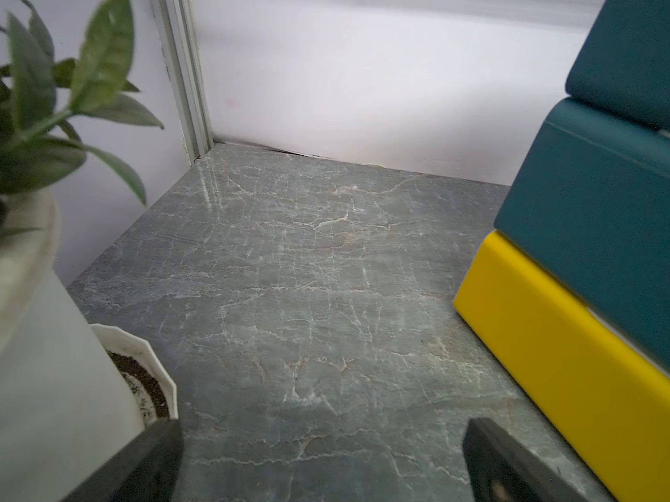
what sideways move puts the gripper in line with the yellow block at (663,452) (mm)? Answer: Should be 154 mm to the right.
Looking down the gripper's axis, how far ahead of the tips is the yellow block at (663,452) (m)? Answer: The yellow block at (663,452) is 0.021 m ahead.
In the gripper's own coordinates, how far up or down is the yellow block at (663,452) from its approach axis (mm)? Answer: Shift 43 mm down.
